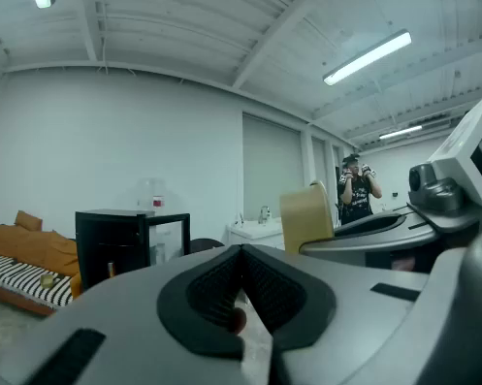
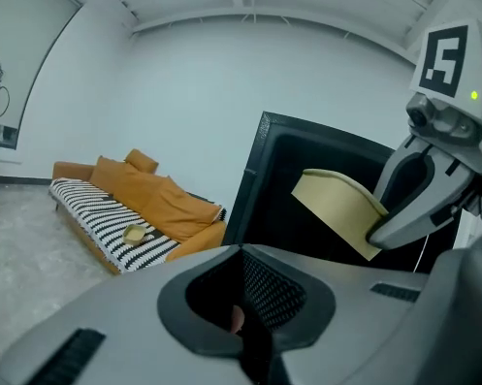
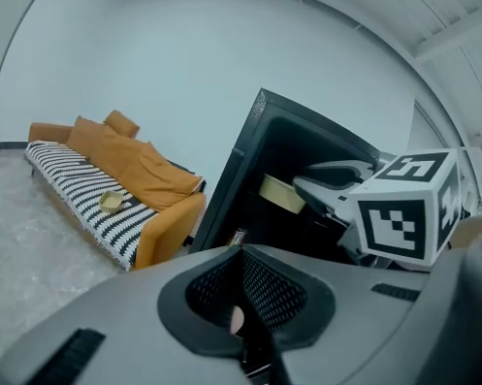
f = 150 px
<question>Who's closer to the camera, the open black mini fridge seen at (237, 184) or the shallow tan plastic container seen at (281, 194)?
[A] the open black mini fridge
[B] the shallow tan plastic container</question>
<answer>A</answer>
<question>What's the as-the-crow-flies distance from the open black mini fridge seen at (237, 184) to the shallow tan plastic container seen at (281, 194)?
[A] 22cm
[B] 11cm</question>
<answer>B</answer>
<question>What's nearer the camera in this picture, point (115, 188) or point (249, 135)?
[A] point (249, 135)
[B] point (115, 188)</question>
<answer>A</answer>
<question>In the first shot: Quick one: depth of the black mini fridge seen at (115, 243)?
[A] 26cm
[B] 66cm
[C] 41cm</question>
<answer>B</answer>
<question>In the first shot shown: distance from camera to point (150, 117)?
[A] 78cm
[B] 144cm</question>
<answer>B</answer>
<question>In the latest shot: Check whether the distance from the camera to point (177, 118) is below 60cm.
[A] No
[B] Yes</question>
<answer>A</answer>
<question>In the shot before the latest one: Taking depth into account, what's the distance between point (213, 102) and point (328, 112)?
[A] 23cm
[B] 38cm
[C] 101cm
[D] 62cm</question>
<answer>C</answer>
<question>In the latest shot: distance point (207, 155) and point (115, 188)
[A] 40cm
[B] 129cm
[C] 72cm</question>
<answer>C</answer>
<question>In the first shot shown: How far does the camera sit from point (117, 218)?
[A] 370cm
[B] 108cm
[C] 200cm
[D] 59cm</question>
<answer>D</answer>
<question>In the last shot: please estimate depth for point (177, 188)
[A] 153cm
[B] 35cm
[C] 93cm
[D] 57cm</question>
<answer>C</answer>
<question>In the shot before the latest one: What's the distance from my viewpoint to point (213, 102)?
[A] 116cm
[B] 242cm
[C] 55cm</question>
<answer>A</answer>
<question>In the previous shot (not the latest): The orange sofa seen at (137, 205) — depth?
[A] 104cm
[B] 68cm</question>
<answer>A</answer>
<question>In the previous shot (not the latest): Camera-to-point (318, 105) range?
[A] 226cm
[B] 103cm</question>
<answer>B</answer>
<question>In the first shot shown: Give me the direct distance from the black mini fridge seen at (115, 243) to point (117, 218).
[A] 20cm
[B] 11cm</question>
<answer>A</answer>
